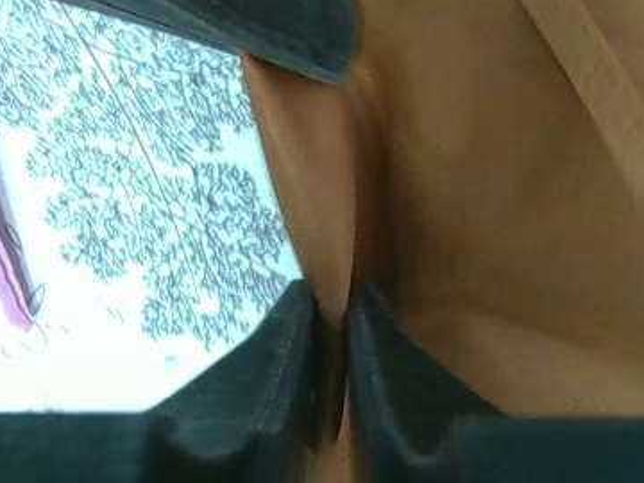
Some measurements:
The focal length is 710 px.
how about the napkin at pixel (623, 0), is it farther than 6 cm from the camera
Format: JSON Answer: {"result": true}
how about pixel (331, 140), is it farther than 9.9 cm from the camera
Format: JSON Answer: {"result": true}
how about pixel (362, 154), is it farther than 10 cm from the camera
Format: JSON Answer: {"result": true}
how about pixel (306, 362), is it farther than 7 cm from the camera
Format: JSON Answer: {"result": true}
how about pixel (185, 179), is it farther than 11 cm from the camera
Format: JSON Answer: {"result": true}
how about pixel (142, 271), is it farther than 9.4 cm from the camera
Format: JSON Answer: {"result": true}
